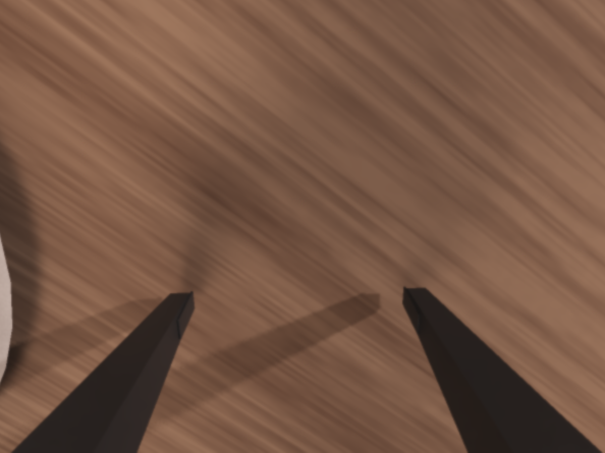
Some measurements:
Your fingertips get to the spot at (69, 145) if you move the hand 7.1 cm to the left, 4.8 cm up and 1.1 cm forward.
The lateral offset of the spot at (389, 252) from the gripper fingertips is 3.1 cm to the right.
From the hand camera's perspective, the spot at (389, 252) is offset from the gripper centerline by 1.2 cm up.
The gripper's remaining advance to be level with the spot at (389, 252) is 0.7 cm.
